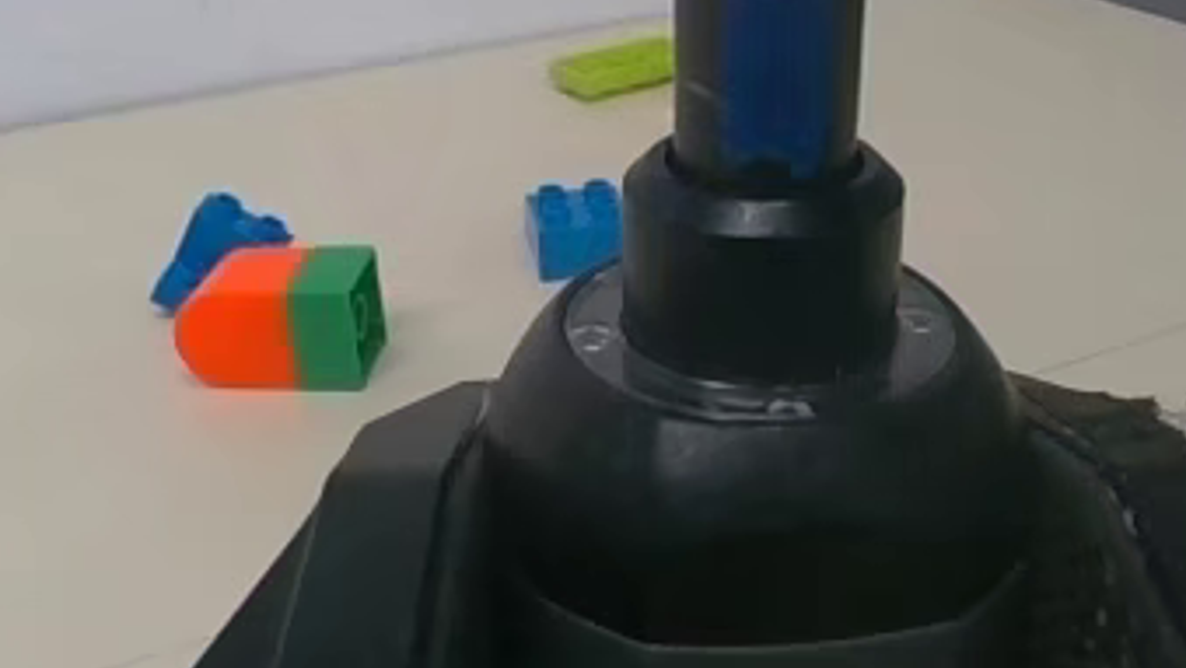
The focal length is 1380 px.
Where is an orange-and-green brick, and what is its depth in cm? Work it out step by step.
Pixel: (285, 316)
Opposite edges: (176, 318), (383, 318)
Size in the image = 383 − 176 = 207 px
Actual size ≈ 5.5 cm
Distance = focal length × actual size / size in the image = 1380 × 5.5 / 207 = 36.7 cm
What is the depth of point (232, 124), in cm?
58.3
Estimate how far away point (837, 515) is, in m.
0.072
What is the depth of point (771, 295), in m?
0.074
